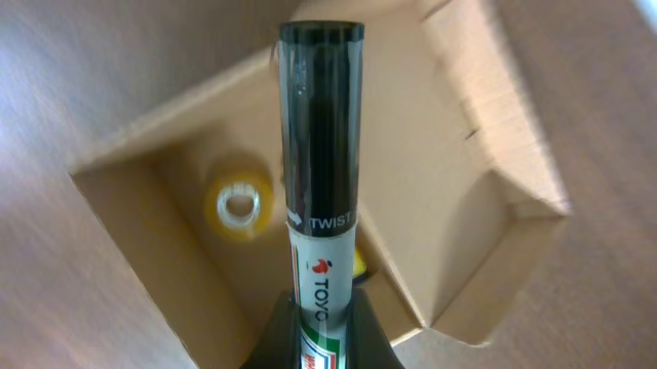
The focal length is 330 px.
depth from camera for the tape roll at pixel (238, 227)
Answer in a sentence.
Its depth is about 28.3cm.
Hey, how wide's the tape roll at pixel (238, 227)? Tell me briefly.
Approximately 5.5cm.
